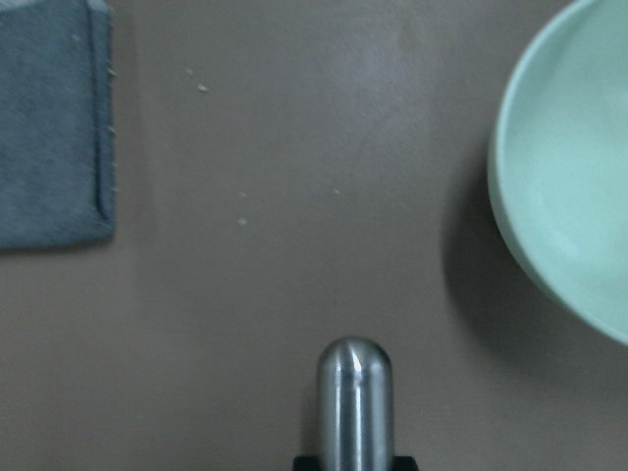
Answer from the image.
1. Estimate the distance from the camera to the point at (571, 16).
I'd say 0.160 m.
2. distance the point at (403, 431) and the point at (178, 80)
Close to 0.196 m.
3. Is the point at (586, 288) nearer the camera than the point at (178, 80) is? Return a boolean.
True
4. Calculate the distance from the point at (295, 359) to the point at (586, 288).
They're about 0.128 m apart.
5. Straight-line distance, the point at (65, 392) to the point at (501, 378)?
Roughly 0.200 m in a straight line.
